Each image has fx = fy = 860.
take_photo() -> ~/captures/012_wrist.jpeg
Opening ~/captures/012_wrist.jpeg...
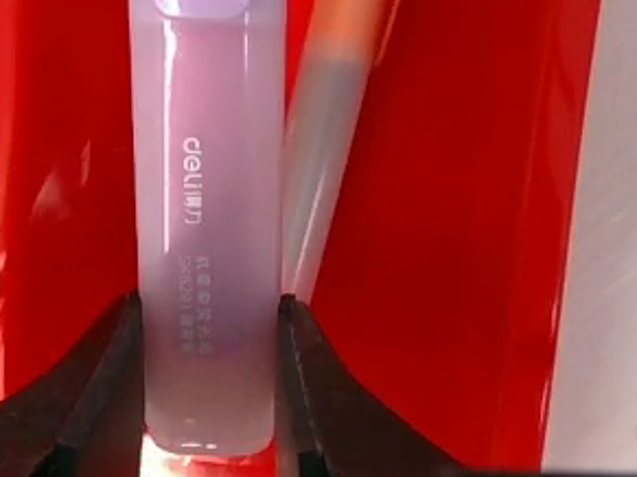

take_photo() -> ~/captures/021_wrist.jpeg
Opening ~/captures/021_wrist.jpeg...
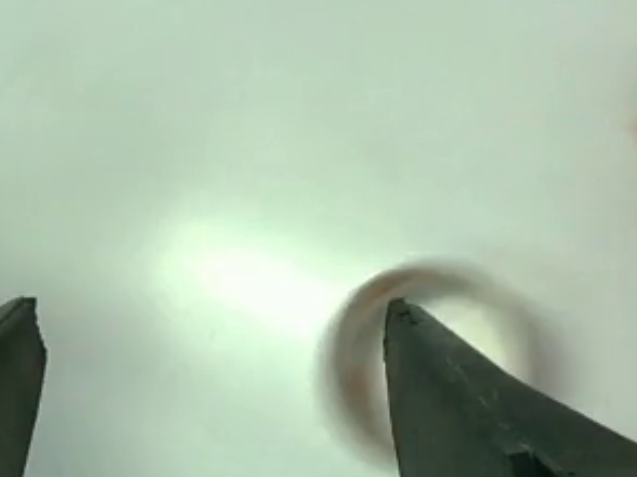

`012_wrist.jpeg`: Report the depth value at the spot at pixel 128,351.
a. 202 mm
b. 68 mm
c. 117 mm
c
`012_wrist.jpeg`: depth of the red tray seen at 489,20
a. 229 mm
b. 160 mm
a
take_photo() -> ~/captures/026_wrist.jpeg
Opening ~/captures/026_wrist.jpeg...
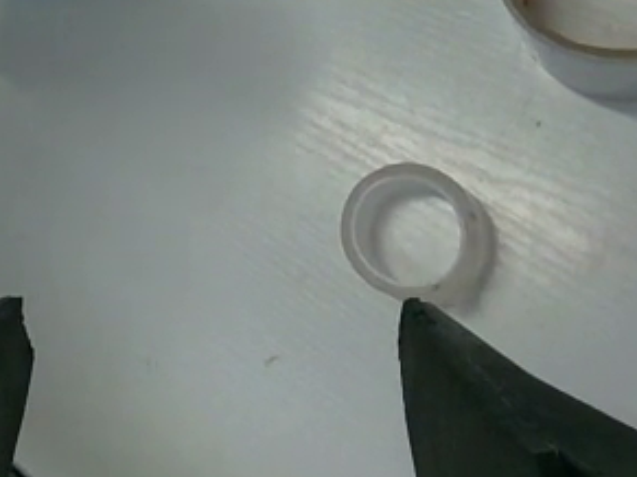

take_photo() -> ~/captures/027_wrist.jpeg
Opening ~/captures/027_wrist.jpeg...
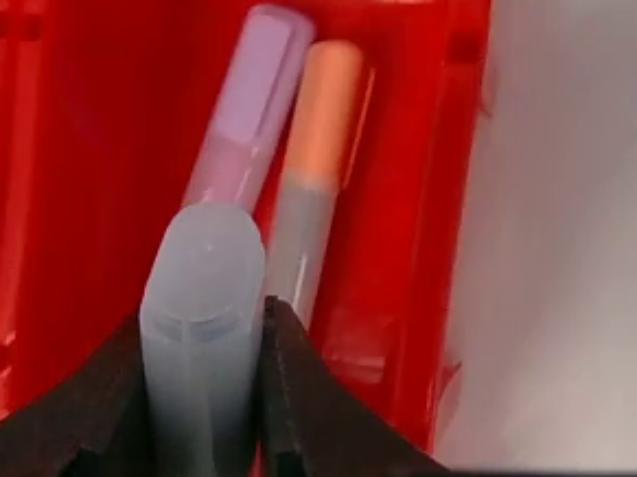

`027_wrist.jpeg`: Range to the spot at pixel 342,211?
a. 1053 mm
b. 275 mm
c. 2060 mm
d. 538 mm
b
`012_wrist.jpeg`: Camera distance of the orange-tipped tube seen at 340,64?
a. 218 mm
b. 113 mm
a
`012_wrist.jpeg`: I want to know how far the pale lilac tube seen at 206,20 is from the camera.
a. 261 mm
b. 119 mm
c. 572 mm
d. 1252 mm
b
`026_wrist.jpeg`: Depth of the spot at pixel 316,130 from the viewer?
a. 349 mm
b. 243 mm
a
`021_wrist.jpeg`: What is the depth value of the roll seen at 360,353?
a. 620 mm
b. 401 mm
b
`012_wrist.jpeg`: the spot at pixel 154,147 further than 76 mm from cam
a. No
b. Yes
b
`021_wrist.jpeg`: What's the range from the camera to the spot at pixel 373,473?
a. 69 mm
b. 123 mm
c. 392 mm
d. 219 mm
c
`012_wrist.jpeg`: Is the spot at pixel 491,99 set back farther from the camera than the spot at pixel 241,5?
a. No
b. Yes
b
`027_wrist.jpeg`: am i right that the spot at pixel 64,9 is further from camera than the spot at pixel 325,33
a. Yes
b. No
b
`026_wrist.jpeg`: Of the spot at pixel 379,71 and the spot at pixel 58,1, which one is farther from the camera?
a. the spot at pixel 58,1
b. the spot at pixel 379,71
a
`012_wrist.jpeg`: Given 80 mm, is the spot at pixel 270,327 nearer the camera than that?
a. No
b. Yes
a
